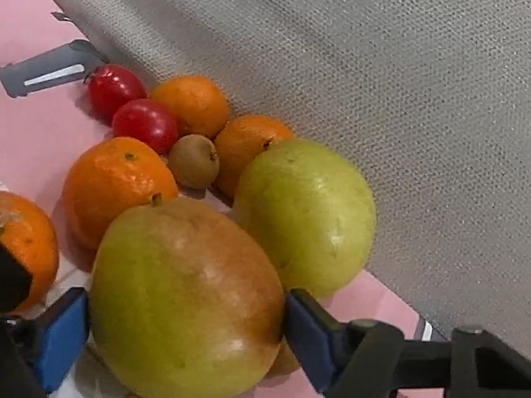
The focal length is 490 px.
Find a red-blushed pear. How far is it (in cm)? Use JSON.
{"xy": [188, 299], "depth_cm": 11.8}
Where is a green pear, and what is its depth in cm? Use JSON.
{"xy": [305, 216], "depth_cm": 18.7}
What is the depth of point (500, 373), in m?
0.071
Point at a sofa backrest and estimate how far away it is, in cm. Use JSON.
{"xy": [390, 5], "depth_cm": 22.3}
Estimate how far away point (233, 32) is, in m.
0.264
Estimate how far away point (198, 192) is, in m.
0.238
